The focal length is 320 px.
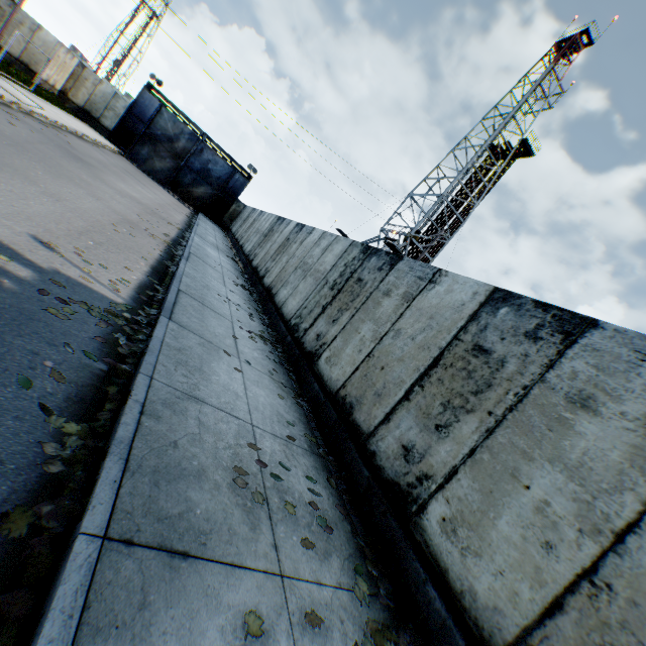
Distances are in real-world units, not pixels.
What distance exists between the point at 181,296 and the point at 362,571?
5.50m

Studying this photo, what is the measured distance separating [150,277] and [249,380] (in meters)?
3.46

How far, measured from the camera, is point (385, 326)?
18.8ft

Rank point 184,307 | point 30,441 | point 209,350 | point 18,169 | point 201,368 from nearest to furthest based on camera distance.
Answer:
point 30,441
point 201,368
point 209,350
point 184,307
point 18,169

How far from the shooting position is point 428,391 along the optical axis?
432 cm

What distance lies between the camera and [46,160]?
29.4ft

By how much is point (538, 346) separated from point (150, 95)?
118 feet

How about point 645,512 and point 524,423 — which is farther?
point 524,423

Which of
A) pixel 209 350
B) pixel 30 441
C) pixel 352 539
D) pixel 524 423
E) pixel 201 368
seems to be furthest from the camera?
pixel 209 350

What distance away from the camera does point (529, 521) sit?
2811 mm

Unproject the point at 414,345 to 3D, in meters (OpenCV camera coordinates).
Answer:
(1.40, 0.35, 4.96)

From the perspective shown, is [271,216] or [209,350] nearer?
[209,350]

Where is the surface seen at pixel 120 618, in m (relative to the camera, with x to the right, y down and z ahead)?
(-1.02, 1.49, 1.63)

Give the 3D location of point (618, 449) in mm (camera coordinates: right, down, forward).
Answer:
(2417, 1037, 2645)

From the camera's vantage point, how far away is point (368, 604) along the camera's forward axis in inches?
114

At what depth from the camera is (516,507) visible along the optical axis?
2932 mm

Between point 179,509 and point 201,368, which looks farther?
point 201,368

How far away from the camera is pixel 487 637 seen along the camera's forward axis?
2607 millimetres

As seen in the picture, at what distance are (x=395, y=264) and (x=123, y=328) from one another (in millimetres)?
4886

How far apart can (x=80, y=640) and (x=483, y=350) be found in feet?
13.7

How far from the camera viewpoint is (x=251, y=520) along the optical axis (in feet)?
9.11

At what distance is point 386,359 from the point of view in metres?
5.25

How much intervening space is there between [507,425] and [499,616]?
5.20ft
